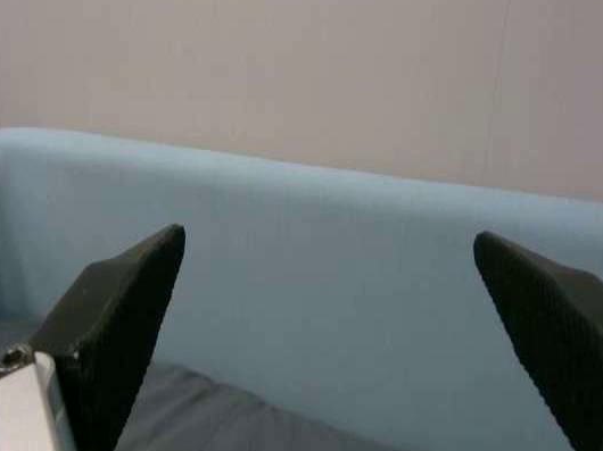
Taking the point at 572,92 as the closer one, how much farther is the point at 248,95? The point at 248,95 is 4.3 in farther back.
